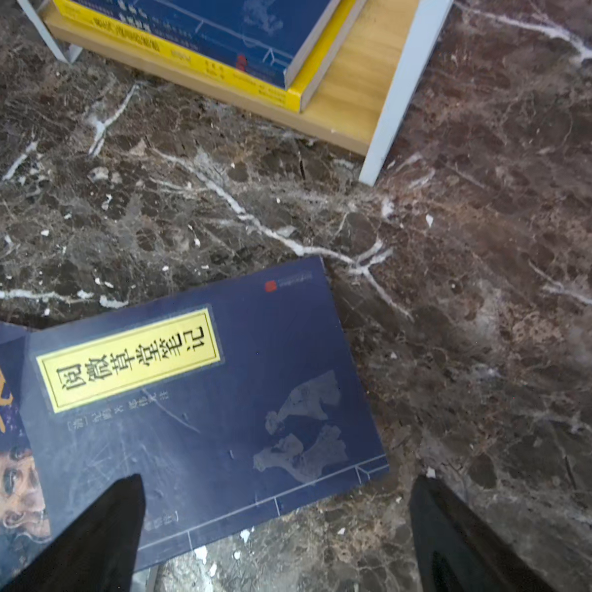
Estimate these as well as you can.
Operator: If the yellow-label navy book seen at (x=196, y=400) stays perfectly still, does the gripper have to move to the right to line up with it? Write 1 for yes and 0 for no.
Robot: 0
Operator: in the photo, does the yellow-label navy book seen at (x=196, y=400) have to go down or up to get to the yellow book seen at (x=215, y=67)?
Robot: Up
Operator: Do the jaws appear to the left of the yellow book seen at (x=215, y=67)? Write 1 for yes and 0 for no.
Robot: 0
